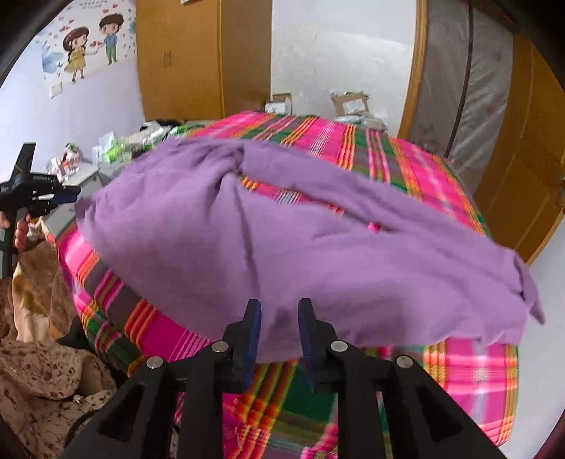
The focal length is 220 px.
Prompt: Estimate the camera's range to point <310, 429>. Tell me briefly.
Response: 114 mm, roughly.

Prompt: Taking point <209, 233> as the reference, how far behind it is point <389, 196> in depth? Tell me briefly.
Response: Estimated 36 mm.

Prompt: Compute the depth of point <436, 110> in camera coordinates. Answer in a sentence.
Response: I'd say 1046 mm.

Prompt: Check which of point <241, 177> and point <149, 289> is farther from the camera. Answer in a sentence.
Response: Point <241, 177> sits farther back.

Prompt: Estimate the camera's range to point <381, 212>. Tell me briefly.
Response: Approximately 253 mm.

